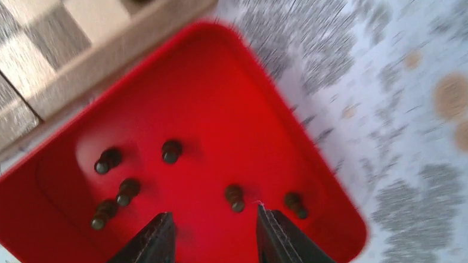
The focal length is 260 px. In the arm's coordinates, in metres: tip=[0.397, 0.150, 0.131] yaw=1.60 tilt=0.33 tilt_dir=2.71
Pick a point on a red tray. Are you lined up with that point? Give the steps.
Red tray: pixel (197, 96)
Where the gripper would land: (202, 156)
Error right in the image ~ -0.003 m
Error up in the image ~ 0.048 m
Image right, in the arm's axes = (cos(yaw), sin(yaw)) = (cos(1.60), sin(1.60)) = (-0.029, 1.000)
Image up, in the arm's axes = (-sin(yaw), cos(yaw)) = (-1.000, -0.029)
Move = error right * image right + error up * image up = -0.003 * (-0.029, 1.000) + 0.048 * (-1.000, -0.029) = (-0.048, -0.004) m
New position = tip + move = (0.397, 0.150) + (-0.048, -0.004) = (0.349, 0.146) m
Length of the move = sqrt((-0.048)**2 + (-0.004)**2) = 0.048 m
Lined up (within 0.02 m)? 0.048 >= 0.02, so no
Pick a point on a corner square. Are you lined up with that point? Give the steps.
Corner square: pixel (56, 35)
Where the gripper would land: (202, 156)
Error right in the image ~ -0.091 m
Error up in the image ~ 0.088 m
Image right, in the arm's axes = (cos(yaw), sin(yaw)) = (cos(1.60), sin(1.60)) = (-0.029, 1.000)
Image up, in the arm's axes = (-sin(yaw), cos(yaw)) = (-1.000, -0.029)
Move = error right * image right + error up * image up = -0.091 * (-0.029, 1.000) + 0.088 * (-1.000, -0.029) = (-0.085, -0.094) m
New position = tip + move = (0.397, 0.150) + (-0.085, -0.094) = (0.312, 0.056) m
Length of the move = sqrt((-0.085)**2 + (-0.094)**2) = 0.127 m
Lined up (within 0.02 m)? 0.127 >= 0.02, so no
